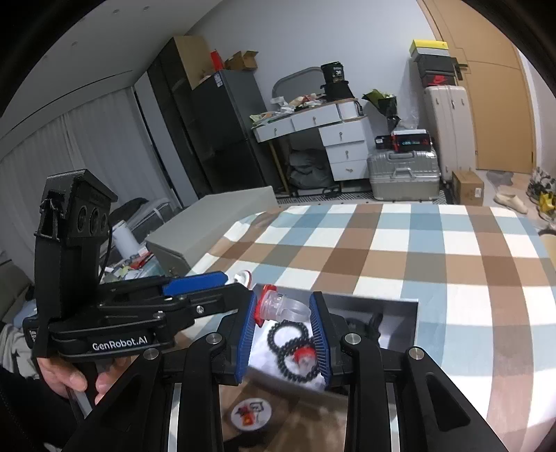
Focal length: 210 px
Camera-to-spot at (444, 139) range, in cm? -> Approx. 99.0 cm.
What's the distance from my viewpoint to the box at (400, 306), in cm? -> Approx. 16.6 cm.
depth of the spot at (248, 301)
(Unit: cm) -> Approx. 10.7 cm.
Identify the one closer to the camera: the spot at (156, 151) or the spot at (219, 159). -> The spot at (219, 159).
In this picture, how far from the camera is the spot at (393, 142), in cm? -> Approx. 109.2 cm.
What depth does the camera see the spot at (142, 236) at, in cm? -> Approx. 141.8 cm.
What's the 3D distance the spot at (219, 159) to the box at (400, 306), in cm? -> Approx. 237.1 cm.
